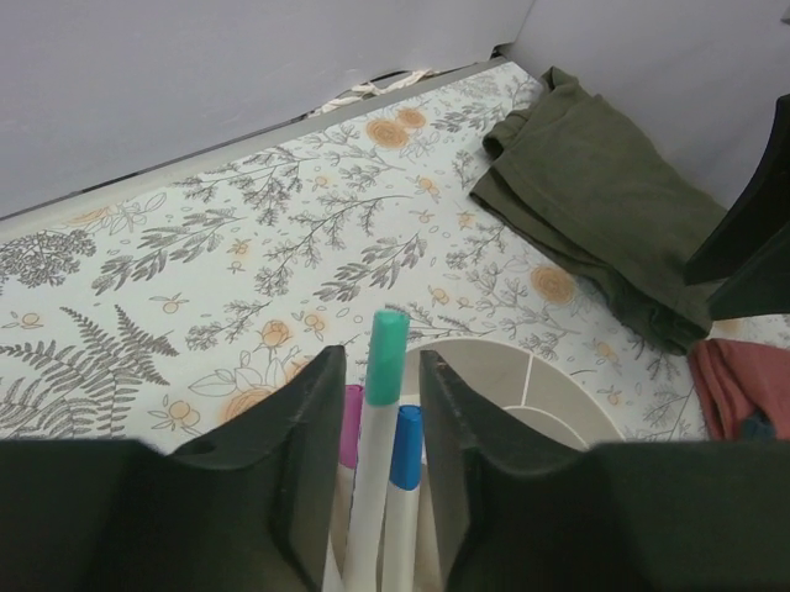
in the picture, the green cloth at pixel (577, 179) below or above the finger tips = above
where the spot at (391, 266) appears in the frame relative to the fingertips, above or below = above
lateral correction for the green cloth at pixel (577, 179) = 17.3 cm right
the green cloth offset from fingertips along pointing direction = 28.3 cm
